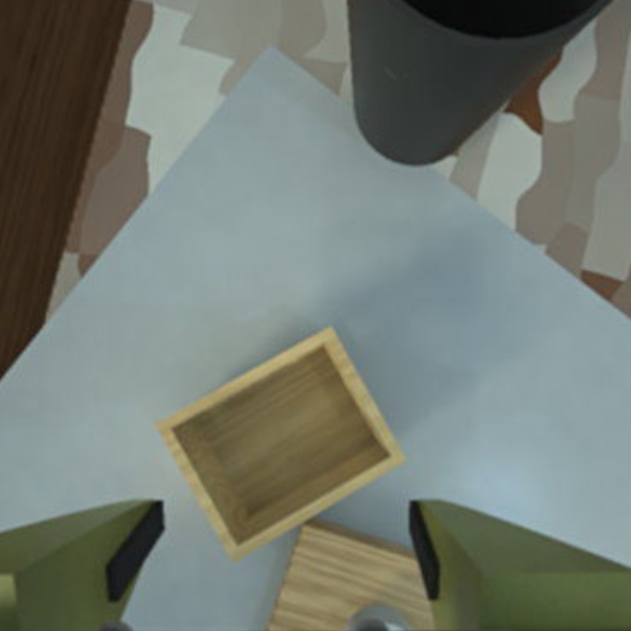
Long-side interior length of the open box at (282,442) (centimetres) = 7.0
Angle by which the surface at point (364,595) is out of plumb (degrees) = 89
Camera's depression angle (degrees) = 83
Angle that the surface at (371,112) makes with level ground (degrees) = 83
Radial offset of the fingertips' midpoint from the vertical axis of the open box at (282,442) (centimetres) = 0.9
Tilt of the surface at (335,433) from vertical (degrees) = 90
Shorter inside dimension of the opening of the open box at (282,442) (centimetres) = 5.3
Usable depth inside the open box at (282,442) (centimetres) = 3.8
